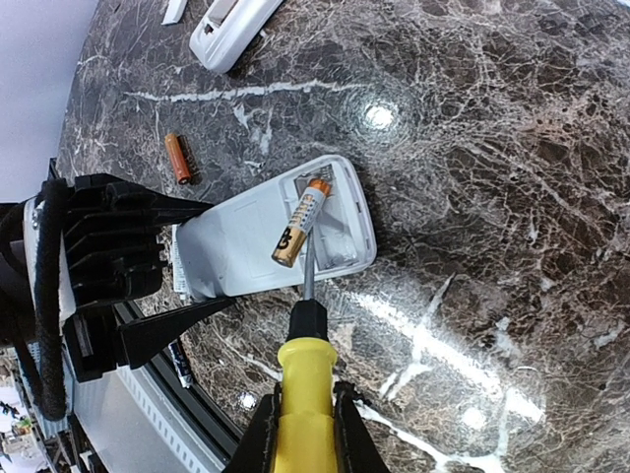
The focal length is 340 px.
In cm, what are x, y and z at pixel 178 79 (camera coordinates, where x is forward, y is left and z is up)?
(23.9, 10.2, 12.7)

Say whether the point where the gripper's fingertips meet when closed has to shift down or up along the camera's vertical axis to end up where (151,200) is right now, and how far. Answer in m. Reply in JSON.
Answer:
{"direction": "up", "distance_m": 0.063}

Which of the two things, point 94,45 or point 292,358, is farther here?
point 94,45

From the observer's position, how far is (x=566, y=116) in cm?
10.0

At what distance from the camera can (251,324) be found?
204 millimetres

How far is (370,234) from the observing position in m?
0.14

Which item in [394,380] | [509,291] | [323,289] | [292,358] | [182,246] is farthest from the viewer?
[182,246]

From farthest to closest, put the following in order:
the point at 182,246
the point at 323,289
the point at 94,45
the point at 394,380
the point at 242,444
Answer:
the point at 94,45, the point at 182,246, the point at 323,289, the point at 394,380, the point at 242,444

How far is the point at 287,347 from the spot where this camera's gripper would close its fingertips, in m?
0.02

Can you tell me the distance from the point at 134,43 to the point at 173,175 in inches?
7.39

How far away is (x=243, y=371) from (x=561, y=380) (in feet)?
0.61

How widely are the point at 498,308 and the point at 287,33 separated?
0.18 meters

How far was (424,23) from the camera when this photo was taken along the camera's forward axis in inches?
5.12

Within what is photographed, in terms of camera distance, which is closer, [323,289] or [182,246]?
[323,289]

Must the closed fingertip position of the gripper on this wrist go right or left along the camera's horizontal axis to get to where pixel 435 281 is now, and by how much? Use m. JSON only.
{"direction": "right", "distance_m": 0.056}

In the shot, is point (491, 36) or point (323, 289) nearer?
point (491, 36)

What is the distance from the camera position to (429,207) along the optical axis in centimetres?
13.9

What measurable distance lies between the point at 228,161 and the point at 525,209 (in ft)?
0.56

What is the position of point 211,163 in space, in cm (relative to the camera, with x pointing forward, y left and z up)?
(21.8, 6.4, 5.0)

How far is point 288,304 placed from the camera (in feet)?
0.61

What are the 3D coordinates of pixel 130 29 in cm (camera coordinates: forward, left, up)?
(30.0, 20.1, 23.8)

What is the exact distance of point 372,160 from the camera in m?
0.15

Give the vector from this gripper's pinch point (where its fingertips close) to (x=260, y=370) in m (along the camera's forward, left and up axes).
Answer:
(0.110, 0.029, -0.033)

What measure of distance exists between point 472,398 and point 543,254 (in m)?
0.07

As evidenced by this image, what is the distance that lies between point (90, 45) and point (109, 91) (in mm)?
168

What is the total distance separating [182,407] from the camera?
26.7cm

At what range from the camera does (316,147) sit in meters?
0.17
